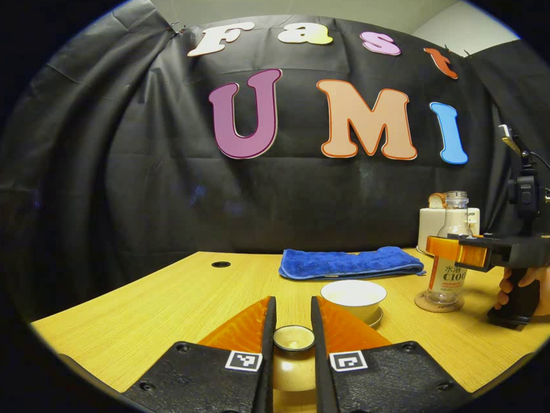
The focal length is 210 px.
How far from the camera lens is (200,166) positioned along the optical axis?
64.6cm

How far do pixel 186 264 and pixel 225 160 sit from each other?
371mm

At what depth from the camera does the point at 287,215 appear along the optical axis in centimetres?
63.0

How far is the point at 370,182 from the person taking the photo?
0.58m

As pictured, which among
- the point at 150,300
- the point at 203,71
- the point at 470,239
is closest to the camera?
the point at 470,239

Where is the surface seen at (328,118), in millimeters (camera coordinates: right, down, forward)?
(155, -304, 571)

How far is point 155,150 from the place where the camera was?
0.60 m

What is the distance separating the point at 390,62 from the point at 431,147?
1.406ft

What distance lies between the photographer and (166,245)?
0.64m

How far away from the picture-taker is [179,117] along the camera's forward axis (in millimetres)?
617

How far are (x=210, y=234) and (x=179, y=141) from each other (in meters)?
0.37

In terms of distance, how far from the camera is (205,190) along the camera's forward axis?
2.137ft

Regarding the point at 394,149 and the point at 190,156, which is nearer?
the point at 394,149

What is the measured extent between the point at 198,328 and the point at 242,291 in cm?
15.0

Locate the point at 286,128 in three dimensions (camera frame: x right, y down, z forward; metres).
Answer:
(0.031, -0.263, 0.589)

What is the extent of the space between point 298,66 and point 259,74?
190 mm

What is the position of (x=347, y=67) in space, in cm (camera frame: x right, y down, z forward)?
(23.6, -55.8, 55.0)

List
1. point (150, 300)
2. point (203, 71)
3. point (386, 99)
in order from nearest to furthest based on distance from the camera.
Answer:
point (150, 300), point (386, 99), point (203, 71)

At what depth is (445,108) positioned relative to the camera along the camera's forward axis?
1.680 ft

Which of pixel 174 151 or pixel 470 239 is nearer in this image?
pixel 470 239

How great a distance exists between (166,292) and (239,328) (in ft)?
1.00

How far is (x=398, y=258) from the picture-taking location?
0.41 m

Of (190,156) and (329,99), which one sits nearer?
(329,99)
